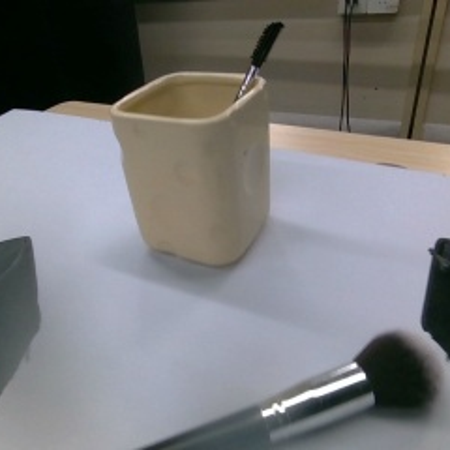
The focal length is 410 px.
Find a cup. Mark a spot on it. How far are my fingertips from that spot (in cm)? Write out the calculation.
Where the fingertips would meet: pixel (224, 255), depth ~ 11.2 cm
Cup: pixel (199, 169), depth ~ 22.9 cm
Forward = object depth - fingertip depth = 22.9 - 11.2 = 11.7 cm
Right of the fingertips ~ -0.4 cm
Down from the fingertips ~ -3.9 cm
Straight-line distance = sqrt(forward**2 + right**2 + down**2) = sqrt(11.7**2 + (-0.4)**2 + (-3.9)**2) = 12.3 cm
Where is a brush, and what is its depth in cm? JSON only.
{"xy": [319, 398], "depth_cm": 18.1}
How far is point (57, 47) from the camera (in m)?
1.333
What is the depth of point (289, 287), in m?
0.257
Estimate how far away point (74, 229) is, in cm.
34.1
